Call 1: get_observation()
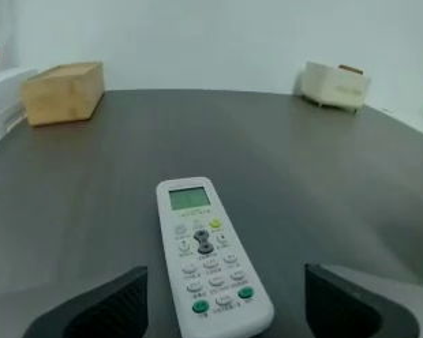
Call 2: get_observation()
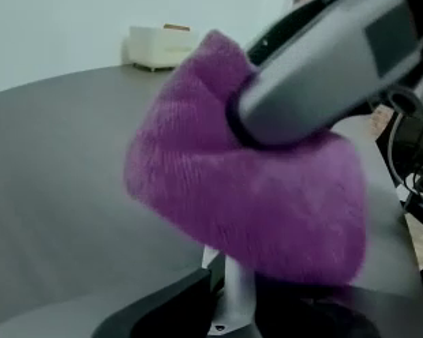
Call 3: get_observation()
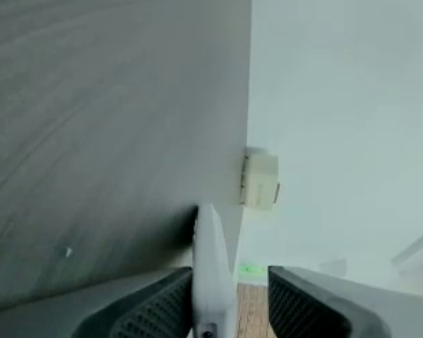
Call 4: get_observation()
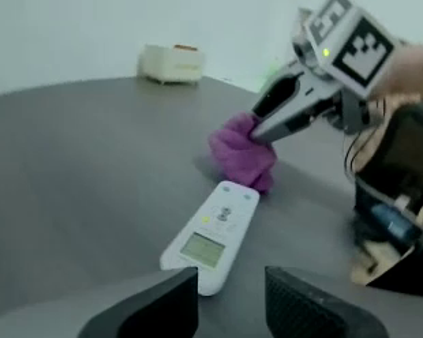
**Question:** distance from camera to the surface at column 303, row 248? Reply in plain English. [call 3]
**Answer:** Roughly 1.332 m.

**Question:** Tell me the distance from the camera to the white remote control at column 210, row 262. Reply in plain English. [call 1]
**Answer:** 0.110 m.

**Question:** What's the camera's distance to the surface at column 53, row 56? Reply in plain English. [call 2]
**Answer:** 0.434 m.

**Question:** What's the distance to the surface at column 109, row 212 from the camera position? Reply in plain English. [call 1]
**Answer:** Close to 0.169 m.

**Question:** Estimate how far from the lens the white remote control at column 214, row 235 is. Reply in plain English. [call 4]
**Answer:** Close to 0.172 m.

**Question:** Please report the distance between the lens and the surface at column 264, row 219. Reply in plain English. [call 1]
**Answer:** About 0.174 m from the camera.

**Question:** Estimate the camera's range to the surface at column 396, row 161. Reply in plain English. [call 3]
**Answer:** Maybe 0.688 m.

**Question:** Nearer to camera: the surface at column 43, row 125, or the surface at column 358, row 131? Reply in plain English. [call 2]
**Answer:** The surface at column 43, row 125 is nearer the lens.

